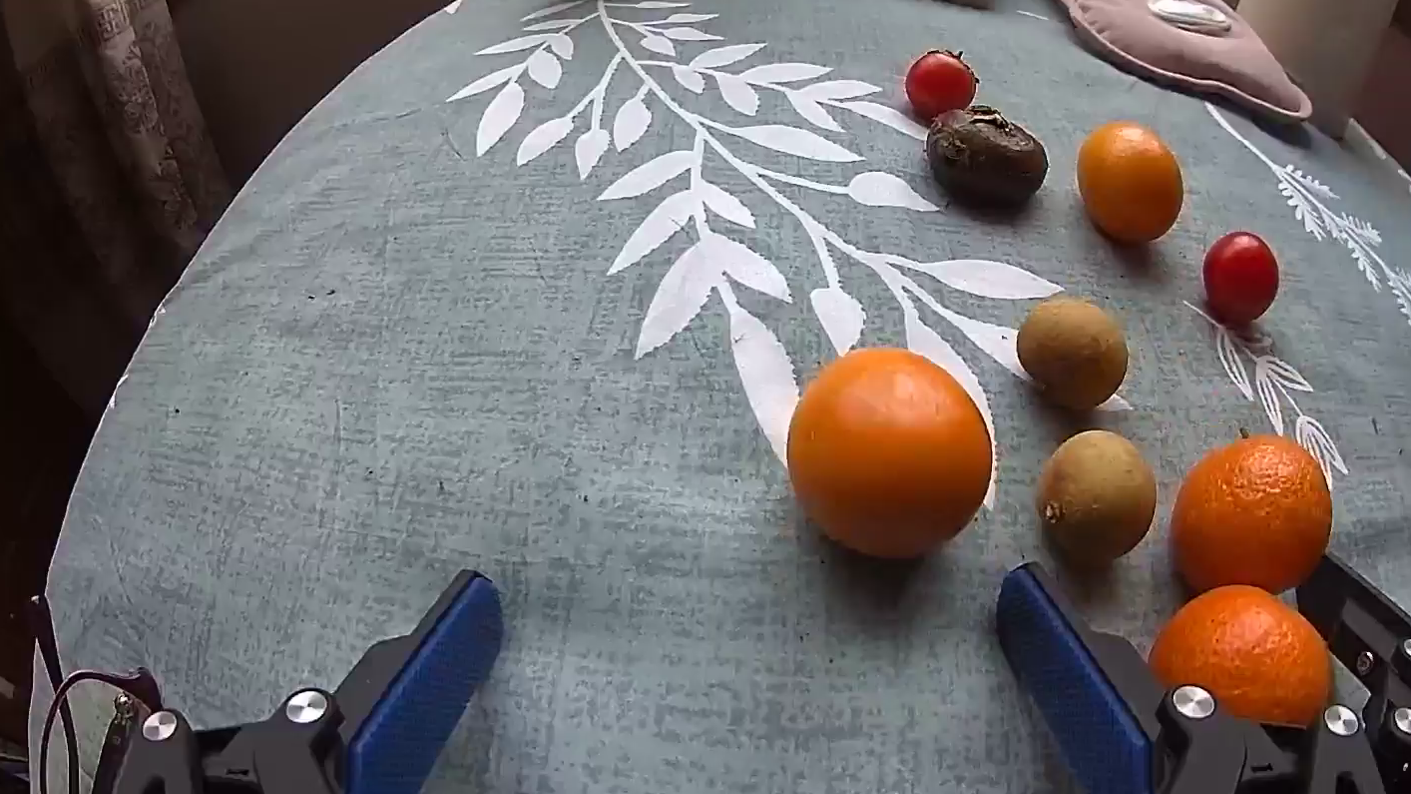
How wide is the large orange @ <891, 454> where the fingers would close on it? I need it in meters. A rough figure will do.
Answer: 0.04
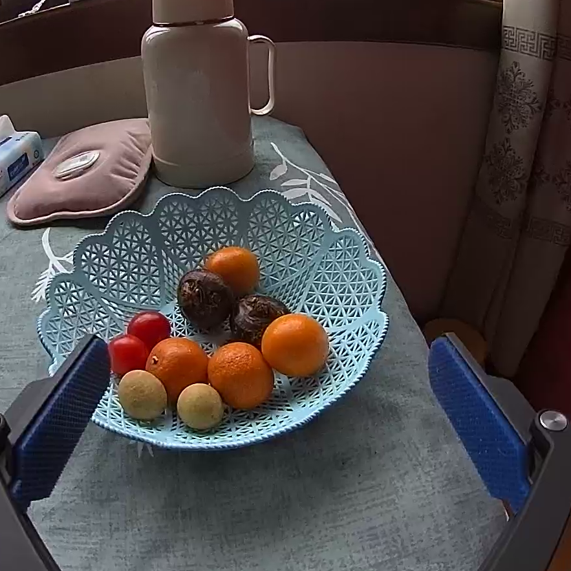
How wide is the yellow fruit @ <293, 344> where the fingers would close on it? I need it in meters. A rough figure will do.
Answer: 0.04
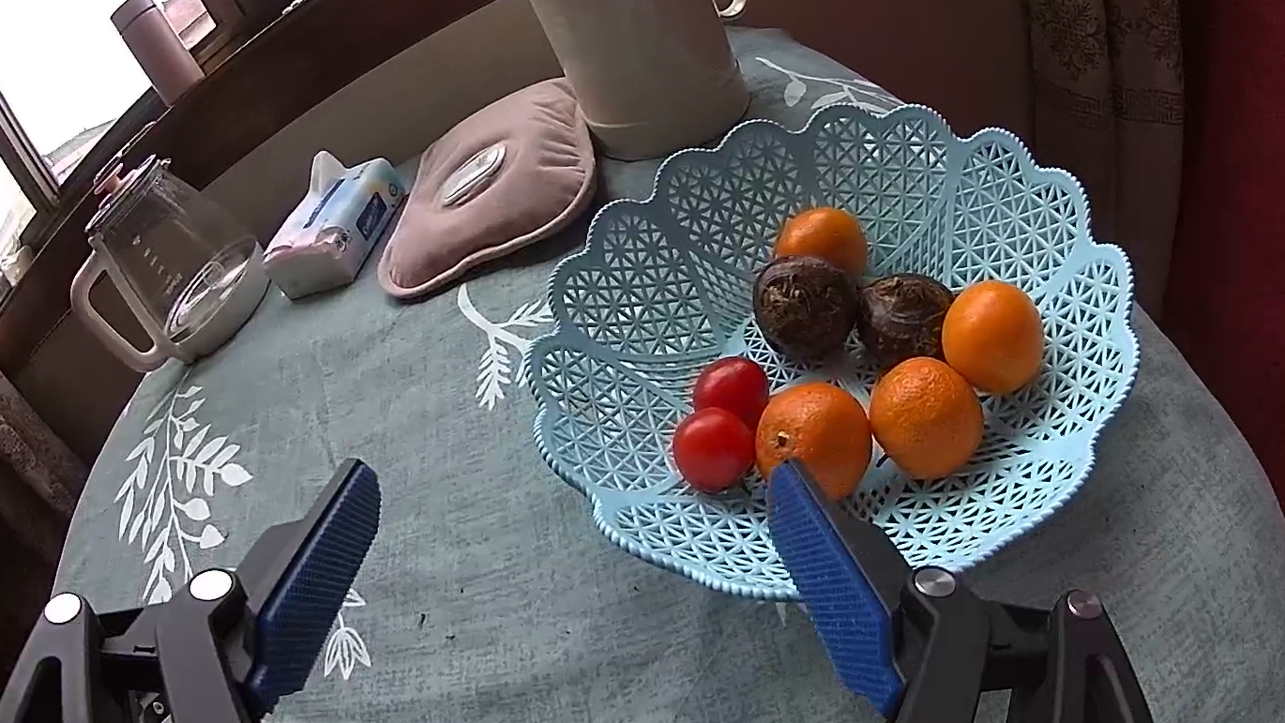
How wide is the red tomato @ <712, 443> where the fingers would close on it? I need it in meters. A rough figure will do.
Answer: 0.03
